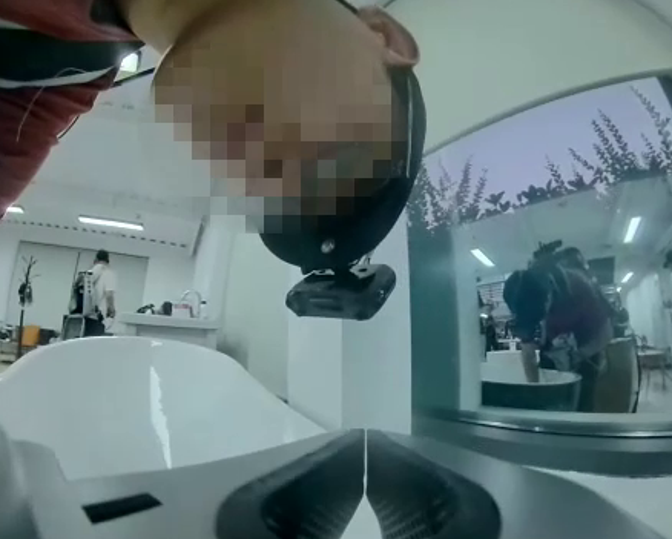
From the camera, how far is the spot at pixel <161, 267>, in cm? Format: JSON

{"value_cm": 449.8}

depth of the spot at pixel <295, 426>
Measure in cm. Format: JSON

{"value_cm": 34.8}

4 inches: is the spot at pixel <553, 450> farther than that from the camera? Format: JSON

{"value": true}

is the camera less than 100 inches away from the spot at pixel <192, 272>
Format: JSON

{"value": false}

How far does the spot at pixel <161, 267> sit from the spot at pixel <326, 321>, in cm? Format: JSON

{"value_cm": 551.7}

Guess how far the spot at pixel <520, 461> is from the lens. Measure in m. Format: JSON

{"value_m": 0.252}

